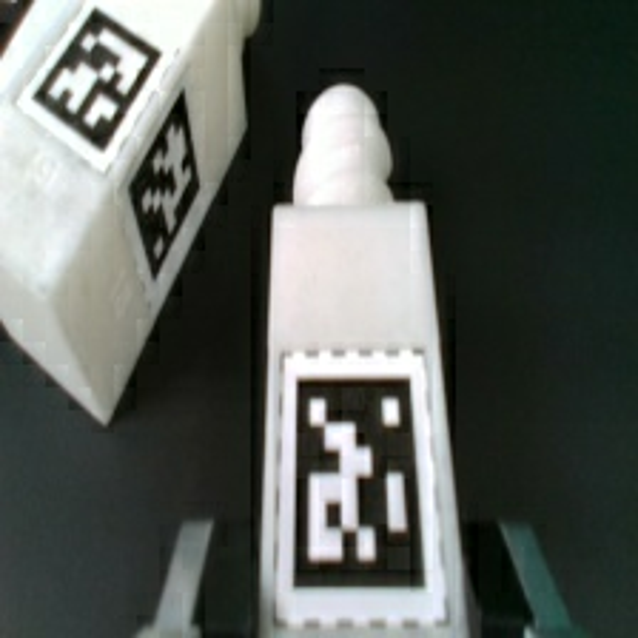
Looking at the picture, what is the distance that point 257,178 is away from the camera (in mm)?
132

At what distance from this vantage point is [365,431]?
0.215ft

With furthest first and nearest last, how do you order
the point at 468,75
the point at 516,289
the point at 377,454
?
the point at 468,75 > the point at 516,289 > the point at 377,454

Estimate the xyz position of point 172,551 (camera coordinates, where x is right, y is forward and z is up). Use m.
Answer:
(-0.033, 0.098, -0.029)

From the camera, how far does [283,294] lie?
0.241 ft

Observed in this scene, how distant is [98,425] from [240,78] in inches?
2.52

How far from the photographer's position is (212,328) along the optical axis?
116 millimetres

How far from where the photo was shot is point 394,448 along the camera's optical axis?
0.065m

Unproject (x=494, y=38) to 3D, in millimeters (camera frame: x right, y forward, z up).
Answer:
(59, 155, 53)

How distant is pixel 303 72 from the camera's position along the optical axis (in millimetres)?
147

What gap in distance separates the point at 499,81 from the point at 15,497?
15.1 centimetres

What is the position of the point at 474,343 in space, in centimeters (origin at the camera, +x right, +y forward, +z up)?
(3.9, 11.7, -0.4)

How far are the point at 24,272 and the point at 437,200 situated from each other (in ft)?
0.334

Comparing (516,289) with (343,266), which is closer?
(343,266)

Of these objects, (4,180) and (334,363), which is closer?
(334,363)

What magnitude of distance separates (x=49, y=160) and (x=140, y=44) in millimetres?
25

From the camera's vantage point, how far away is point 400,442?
6.5cm

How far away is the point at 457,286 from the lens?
12.2 cm

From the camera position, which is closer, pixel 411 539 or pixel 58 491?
pixel 411 539

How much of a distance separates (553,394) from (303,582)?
7.8cm

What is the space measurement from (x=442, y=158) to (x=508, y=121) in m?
0.024

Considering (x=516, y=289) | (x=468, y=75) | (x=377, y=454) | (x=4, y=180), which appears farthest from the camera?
(x=468, y=75)

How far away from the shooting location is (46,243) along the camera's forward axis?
8.5 centimetres
